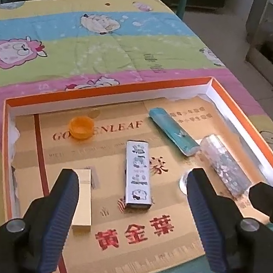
what is distance between the surface at 138,1 and the table at 61,47 Answer: They're about 33.0 centimeters apart.
Which one is closer to the lens, the table at 61,47 or the surface at 109,219, in this image? Answer: Looks like the surface at 109,219.
Along the viewing direction, how far away is the surface at 120,130? Answer: Around 32.4 centimeters.
does the camera sit more than 490 centimeters from the surface at 211,0
Write 1 for yes and 0 for no. Answer: 0
Is it more than 20 centimeters from the camera to the surface at 20,102? Write 1 for yes and 0 for no. Answer: 1
